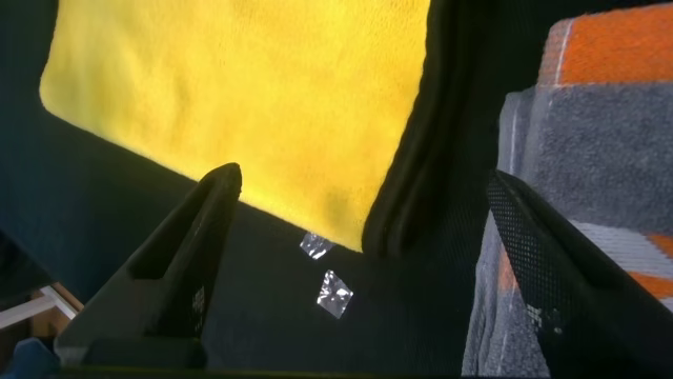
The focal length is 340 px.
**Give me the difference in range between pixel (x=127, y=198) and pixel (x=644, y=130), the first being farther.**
Pixel (x=127, y=198) sits 18.9 centimeters further back.

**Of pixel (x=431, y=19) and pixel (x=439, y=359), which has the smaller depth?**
Pixel (x=431, y=19) is the nearer one.

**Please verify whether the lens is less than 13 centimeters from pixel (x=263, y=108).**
No.

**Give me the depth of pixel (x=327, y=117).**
The depth is 18.9 centimeters.

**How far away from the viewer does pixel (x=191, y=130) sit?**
That's 23.1 centimeters.

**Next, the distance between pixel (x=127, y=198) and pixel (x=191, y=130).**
Approximately 11.3 centimeters.

